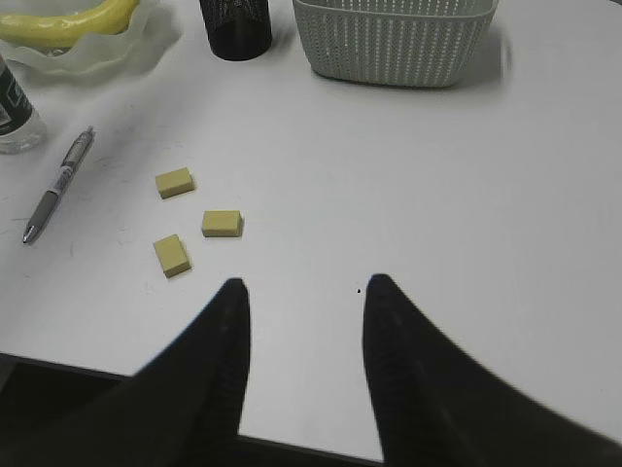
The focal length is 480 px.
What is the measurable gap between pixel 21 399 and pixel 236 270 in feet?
0.562

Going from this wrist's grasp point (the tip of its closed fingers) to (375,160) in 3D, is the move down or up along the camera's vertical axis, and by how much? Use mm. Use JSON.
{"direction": "up", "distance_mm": 78}

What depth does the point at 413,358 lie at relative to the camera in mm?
83

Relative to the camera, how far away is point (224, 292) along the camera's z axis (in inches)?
4.23

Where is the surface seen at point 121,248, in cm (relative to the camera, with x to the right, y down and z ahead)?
(-16.1, 2.8, 40.5)

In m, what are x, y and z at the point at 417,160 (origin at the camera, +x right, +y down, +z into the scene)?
(0.097, -0.052, 0.444)

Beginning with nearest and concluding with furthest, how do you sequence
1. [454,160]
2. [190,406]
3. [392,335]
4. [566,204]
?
[190,406] → [392,335] → [566,204] → [454,160]

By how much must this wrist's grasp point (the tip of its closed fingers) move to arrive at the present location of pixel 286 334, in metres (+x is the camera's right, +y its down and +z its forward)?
(-0.019, 0.061, 0.227)

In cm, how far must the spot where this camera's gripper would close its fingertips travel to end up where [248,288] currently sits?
25.9

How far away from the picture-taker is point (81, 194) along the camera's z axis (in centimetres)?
44.5

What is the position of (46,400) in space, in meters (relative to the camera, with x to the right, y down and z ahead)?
(-0.185, 0.128, 0.334)

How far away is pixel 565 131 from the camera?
453 mm

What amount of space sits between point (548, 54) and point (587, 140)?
132mm

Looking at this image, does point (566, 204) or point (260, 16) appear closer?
point (566, 204)

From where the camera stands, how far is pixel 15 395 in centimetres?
33.6

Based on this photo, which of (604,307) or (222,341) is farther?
(604,307)

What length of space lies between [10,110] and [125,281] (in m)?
0.215

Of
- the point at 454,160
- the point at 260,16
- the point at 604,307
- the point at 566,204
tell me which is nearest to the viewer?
the point at 604,307

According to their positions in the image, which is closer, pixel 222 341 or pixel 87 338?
pixel 222 341

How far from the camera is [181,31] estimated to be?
23.55 inches

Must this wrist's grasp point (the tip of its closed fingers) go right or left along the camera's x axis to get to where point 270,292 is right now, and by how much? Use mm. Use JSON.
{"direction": "left", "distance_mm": 32}

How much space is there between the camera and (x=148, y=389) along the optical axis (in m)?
0.072

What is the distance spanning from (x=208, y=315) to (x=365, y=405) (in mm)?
250

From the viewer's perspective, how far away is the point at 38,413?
12.90 inches

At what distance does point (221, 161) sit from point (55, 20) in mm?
287

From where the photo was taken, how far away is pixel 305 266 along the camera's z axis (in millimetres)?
382

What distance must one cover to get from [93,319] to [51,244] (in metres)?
0.090
